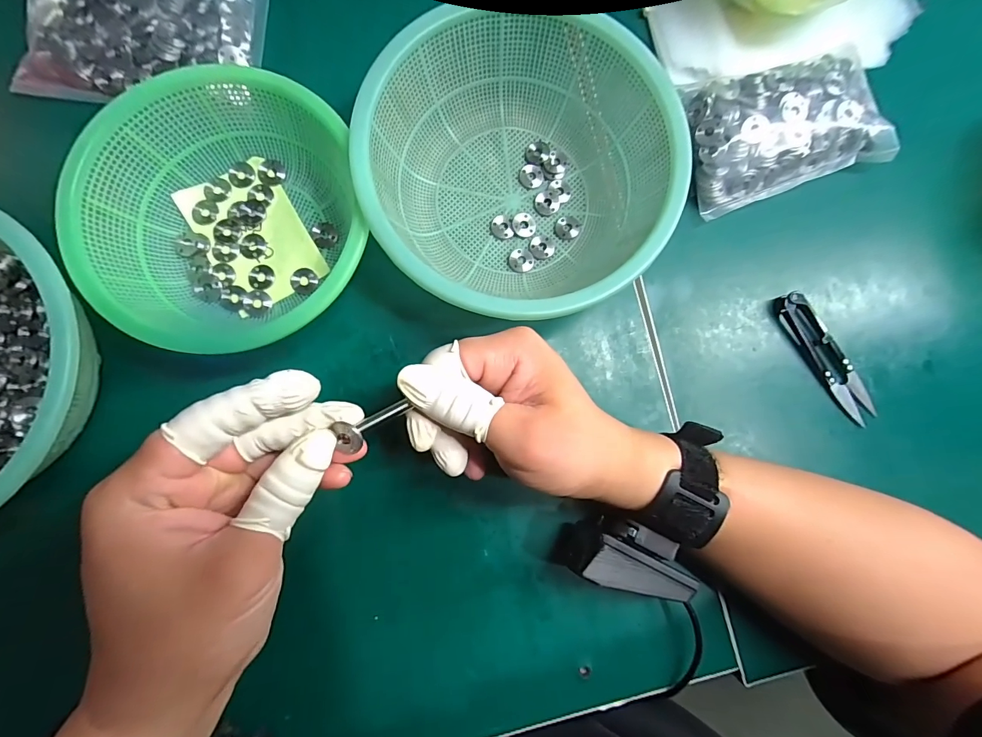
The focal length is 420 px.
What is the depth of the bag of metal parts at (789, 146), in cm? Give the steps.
Edge pixels: (695, 184), (896, 130)
True span ≈ 14.8 cm
Span in pixels = √((896 − 695)² + (184 − 130)²) = 208 px
Depth = focal length × true span ÷ span in pixels = 420 × 14.8 ÷ 208 = 29.9 cm
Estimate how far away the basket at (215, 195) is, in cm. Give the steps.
Edge pixels: (54, 220), (365, 222)
True span ≈ 18.7 cm
Span in pixels = √((365 − 54)² + (222 − 220)²) = 311 px
Depth = focal length × true span ÷ span in pixels = 420 × 18.7 ÷ 311 = 25.3 cm
